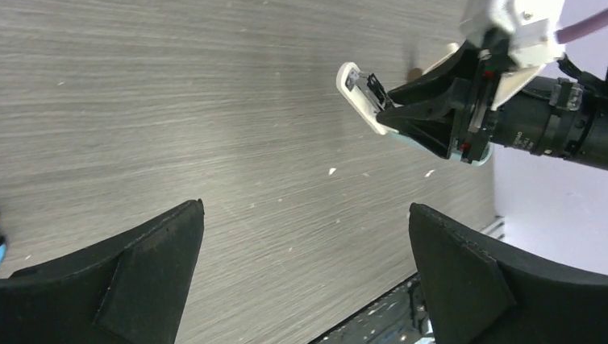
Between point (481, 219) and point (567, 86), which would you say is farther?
point (481, 219)

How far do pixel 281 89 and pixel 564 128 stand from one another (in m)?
0.25

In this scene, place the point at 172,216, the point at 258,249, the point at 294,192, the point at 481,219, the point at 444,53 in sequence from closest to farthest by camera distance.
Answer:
the point at 172,216 → the point at 258,249 → the point at 294,192 → the point at 444,53 → the point at 481,219

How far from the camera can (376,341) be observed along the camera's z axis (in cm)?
48.7

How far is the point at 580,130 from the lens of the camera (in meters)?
0.23

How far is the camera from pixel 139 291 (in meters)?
0.10

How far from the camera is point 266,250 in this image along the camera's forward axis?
1.172 feet

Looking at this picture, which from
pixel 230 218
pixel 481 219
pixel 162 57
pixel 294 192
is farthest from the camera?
pixel 481 219

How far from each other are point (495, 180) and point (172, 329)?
0.81m

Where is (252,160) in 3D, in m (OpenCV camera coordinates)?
(-0.050, -0.011, 0.342)

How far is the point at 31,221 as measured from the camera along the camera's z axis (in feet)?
0.76

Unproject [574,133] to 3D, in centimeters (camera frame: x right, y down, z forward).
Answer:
(18.5, -2.6, 23.1)

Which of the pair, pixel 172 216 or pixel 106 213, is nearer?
pixel 172 216

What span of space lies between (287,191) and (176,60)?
16.6cm

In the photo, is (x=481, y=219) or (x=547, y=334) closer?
(x=547, y=334)

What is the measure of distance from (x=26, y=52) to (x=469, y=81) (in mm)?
295

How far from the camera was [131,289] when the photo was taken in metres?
0.09

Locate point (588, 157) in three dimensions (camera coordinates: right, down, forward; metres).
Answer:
(0.197, -0.010, 0.234)

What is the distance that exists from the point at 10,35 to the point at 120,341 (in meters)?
0.23

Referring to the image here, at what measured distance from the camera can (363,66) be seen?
44.8 cm

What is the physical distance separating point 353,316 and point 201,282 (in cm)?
23.1

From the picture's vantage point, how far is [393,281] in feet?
1.68

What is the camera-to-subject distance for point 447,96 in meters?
0.25
